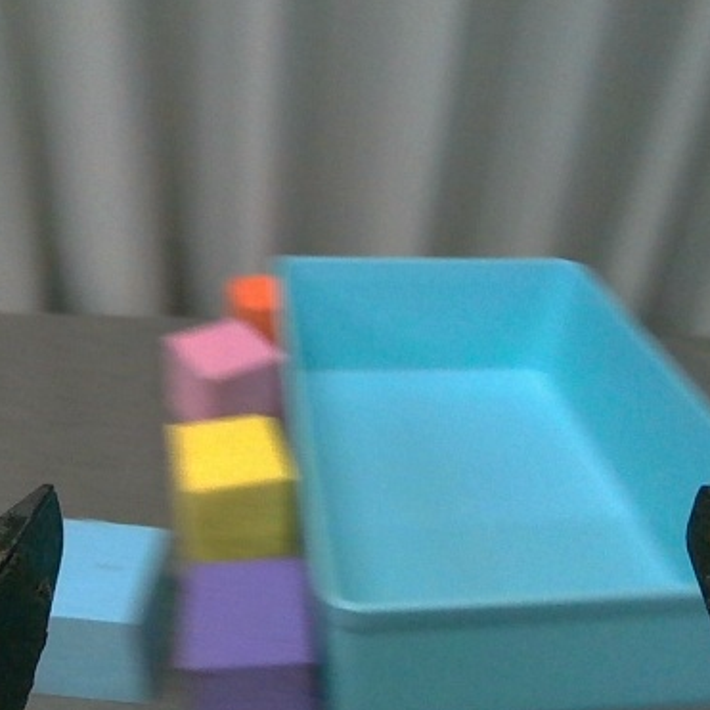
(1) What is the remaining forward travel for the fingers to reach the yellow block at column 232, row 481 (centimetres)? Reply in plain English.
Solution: The approach-axis offset between the TCP and the yellow block at column 232, row 481 is 25.0 centimetres.
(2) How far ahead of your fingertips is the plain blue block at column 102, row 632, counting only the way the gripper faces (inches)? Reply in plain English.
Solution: Moving straight along its axis, the tool tip reaches the level of the plain blue block at column 102, row 632 after 6.2 inches.
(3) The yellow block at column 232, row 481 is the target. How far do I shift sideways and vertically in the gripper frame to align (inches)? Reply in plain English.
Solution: The alignment correction needed for the yellow block at column 232, row 481 in the gripper's frame is 1.8 inches left and 8.4 inches down.
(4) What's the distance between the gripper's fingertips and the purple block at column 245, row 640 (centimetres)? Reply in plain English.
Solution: The separation between the fingertips and the purple block at column 245, row 640 measures 26.9 centimetres.
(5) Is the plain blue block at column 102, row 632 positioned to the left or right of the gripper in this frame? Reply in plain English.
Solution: The side of the gripper that the plain blue block at column 102, row 632 is on is the left.
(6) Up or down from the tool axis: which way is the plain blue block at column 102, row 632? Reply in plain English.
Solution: In the gripper's frame, the vertical direction toward the plain blue block at column 102, row 632 is down.
